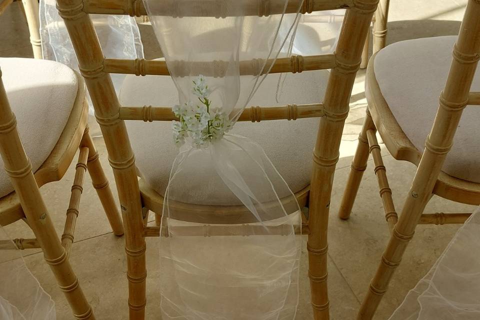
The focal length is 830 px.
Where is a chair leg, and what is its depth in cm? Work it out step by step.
Pixel: (356, 169)
Edges: (343, 218), (367, 107)
Size in the image = √((367 − 343)² + (218 − 107)²) = 114 px
Physical size ≈ 26.0 cm
Depth = focal length × physical size ÷ size in the image = 830 × 26.0 ÷ 114 = 189.3 cm
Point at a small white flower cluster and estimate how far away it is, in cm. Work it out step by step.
Pixel: (199, 119)
Edges: (196, 146), (204, 77)
Size in the image = √((204 − 196)² + (146 − 77)²) = 69 px
Physical size ≈ 10.8 cm
Depth = focal length × physical size ÷ size in the image = 830 × 10.8 ÷ 69 = 129.9 cm
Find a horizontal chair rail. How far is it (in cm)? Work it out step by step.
Pixel: (221, 66)
Edges: (103, 70), (335, 64)
Size in the image = √((335 − 103)² + (70 − 64)²) = 232 px
Physical size ≈ 35.7 cm
Depth = focal length × physical size ÷ size in the image = 830 × 35.7 ÷ 232 = 127.7 cm
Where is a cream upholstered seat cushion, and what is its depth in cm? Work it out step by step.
Pixel: (267, 133)
Edges: (130, 139), (316, 129)
Size in the image = √((316 − 130)² + (139 − 129)²) = 186 px
Physical size ≈ 33.3 cm
Depth = focal length × physical size ÷ size in the image = 830 × 33.3 ÷ 186 = 148.6 cm
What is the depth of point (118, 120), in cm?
135.8
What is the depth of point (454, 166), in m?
1.469
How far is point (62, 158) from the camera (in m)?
1.508
